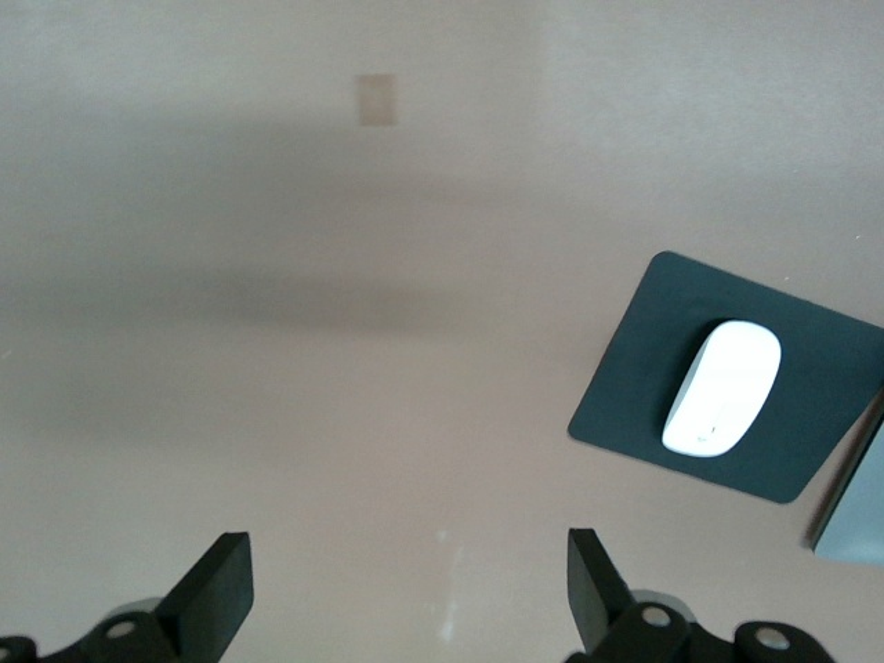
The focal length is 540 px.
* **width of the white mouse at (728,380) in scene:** 0.059 m
